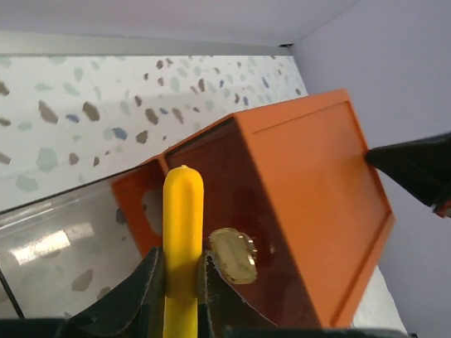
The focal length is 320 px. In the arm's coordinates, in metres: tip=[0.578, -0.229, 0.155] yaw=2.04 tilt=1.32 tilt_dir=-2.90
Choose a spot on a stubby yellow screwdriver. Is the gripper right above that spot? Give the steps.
Stubby yellow screwdriver: pixel (182, 186)
Where the gripper would land: (67, 284)
Gap right in the image ≈ -0.022 m, ignoring height (the point only appears right of the landing spot because of the viewpoint)
Gap up in the image ≈ 0.018 m
Image right, in the arm's axes = (cos(yaw), sin(yaw)) = (cos(2.04), sin(2.04)) = (-0.452, 0.892)
Image up, in the arm's axes = (-sin(yaw), cos(yaw)) = (-0.892, -0.452)
Move = gap right × image right + gap up × image up = -0.022 × (-0.452, 0.892) + 0.018 × (-0.892, -0.452) = (-0.006, -0.028) m
Goal = tip + move = (0.578, -0.229) + (-0.006, -0.028) = (0.572, -0.257) m
Distance to move = √((-0.006)² + (-0.028)²) = 0.029 m
Lined up (within 0.02 m)? 0.029 ≥ 0.02, so no
